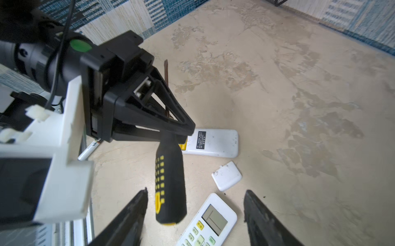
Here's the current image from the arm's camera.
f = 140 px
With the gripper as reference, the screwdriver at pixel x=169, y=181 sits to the left.
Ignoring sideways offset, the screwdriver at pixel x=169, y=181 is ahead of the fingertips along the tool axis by 2.4 centimetres.
